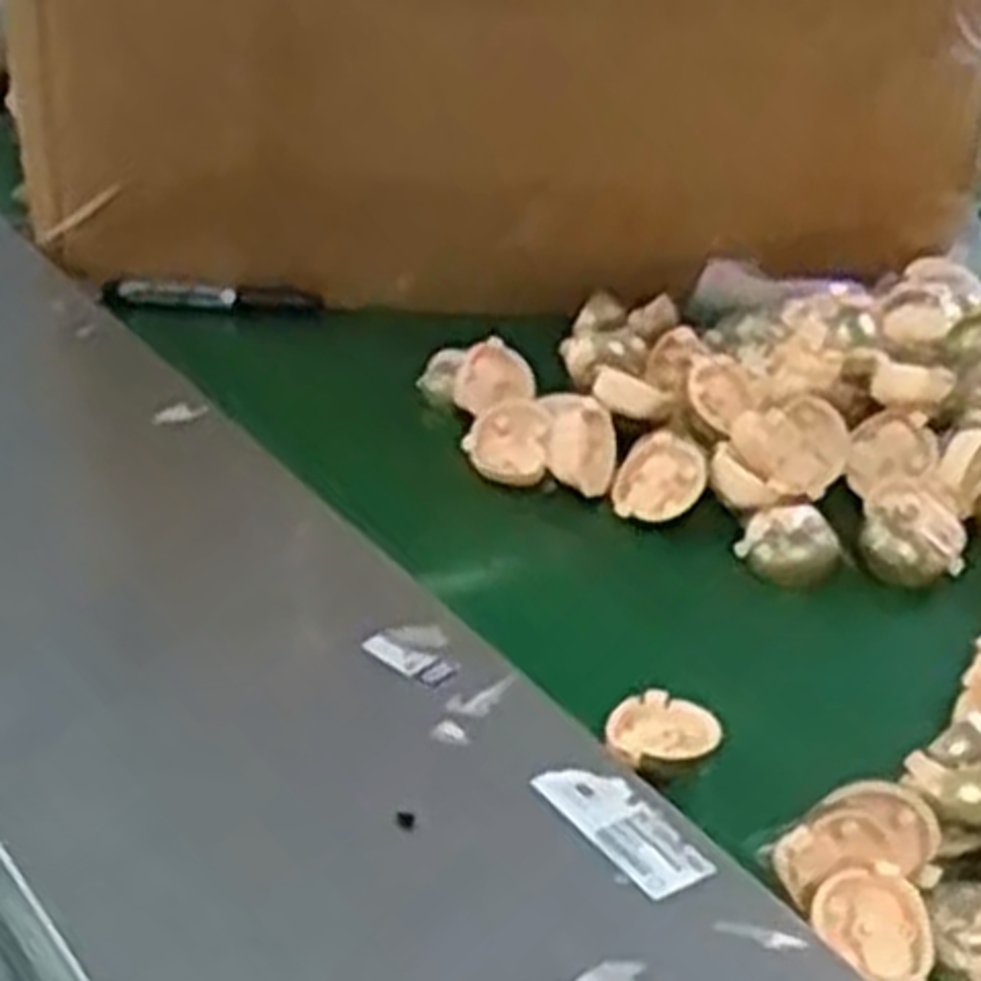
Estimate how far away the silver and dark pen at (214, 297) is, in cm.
106.8
